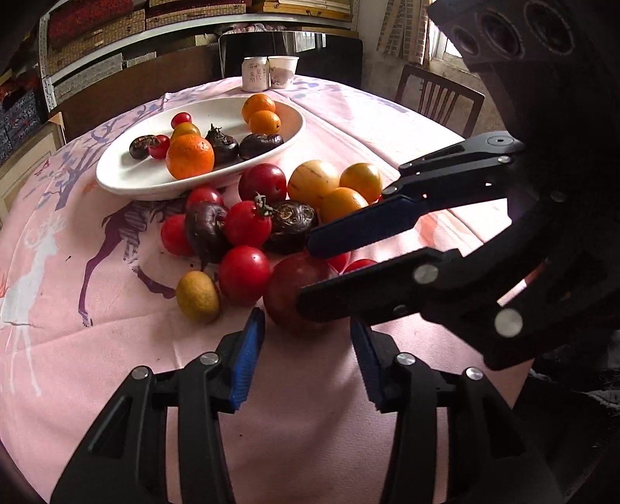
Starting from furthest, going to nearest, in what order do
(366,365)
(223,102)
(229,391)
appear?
(223,102) → (366,365) → (229,391)

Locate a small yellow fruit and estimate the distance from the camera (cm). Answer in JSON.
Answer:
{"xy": [197, 297], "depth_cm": 11.3}

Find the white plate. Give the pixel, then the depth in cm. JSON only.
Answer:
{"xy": [127, 178], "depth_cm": 20.1}

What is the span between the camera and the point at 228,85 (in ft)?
1.641

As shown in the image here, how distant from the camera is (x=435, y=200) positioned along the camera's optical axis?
0.333 feet

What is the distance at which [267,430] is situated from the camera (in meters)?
0.089

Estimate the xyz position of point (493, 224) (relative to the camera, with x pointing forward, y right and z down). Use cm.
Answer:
(19.4, 19.7, -3.2)

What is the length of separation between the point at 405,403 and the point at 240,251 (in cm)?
10.7

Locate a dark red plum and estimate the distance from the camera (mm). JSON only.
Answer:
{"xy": [286, 287], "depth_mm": 109}

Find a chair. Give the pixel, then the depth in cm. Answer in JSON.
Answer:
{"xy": [438, 97], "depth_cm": 68.2}

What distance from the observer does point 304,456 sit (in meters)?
0.081

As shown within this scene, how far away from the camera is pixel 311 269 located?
114mm

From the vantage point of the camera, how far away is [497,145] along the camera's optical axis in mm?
83

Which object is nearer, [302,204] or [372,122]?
[302,204]

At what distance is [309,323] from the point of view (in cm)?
10.7

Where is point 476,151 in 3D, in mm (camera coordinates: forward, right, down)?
(90, 86, -52)

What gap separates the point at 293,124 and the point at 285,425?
28.6cm

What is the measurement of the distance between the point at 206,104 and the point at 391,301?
394mm

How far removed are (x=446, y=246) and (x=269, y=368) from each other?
0.160m

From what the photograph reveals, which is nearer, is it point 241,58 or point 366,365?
point 366,365

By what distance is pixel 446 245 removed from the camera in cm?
17.2

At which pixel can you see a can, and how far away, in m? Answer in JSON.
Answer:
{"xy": [254, 74], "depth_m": 0.419}
